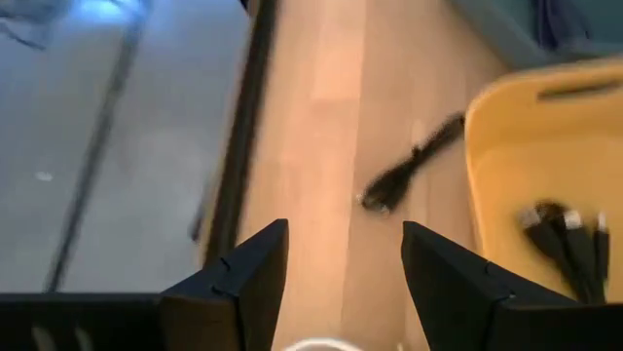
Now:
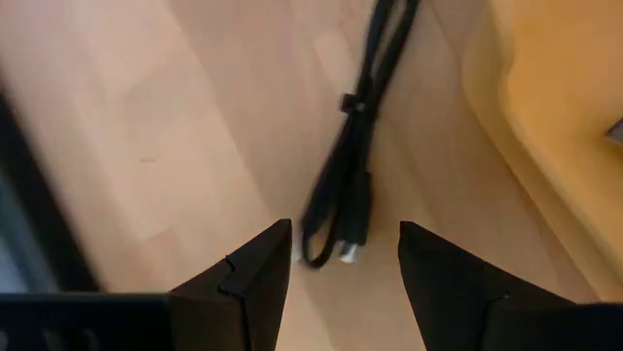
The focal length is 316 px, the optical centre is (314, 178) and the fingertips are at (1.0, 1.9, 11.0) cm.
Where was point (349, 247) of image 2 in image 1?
[384, 207]
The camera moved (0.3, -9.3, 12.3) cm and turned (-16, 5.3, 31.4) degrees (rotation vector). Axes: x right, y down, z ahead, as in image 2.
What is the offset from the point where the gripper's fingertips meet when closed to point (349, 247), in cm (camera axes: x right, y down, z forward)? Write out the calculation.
Match in image 1: (384, 207)
Lens distortion: small
With the camera's turn undone = (384, 207) rotated by (16, -5.3, -31.4) degrees = (338, 89)
Disparity in y = 89 - 247 = -158 px
Pixels from centre = 89 - 178 = -89 px
Depth = (focal length * move down - pixels from centre * move ahead) / disparity = (316 * (-9.3) - (-89) * 12.3) / (-158) = (-2938.8 - (-1094.7)) / (-158) = -1844.1 / (-158) = 11.7 cm
Right of the camera = (x - centre x) * depth / focal length = (349 - 314) * 11.7 / 316 = 1.3 cm
Down from the camera = (y - centre y) * depth / focal length = (247 - 178) * 11.7 / 316 = 2.6 cm
From the fingertips = (right, down, depth) - fingertips = (1.3, 2.6, 11.7) - (1.0, 1.9, 11.0) = (0.3, 0.7, 0.7) cm
If I closed now, would that point be between the fingertips? yes
